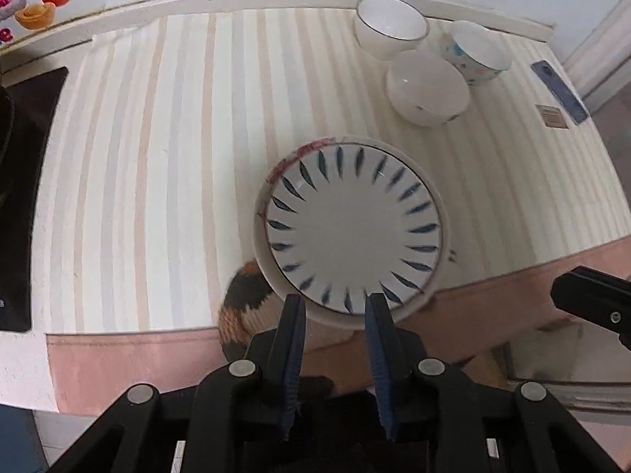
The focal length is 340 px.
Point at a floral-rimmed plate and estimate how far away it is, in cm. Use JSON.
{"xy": [349, 222], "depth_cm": 35.5}
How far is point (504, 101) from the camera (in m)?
0.500
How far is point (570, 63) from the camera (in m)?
0.597
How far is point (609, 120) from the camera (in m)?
0.579
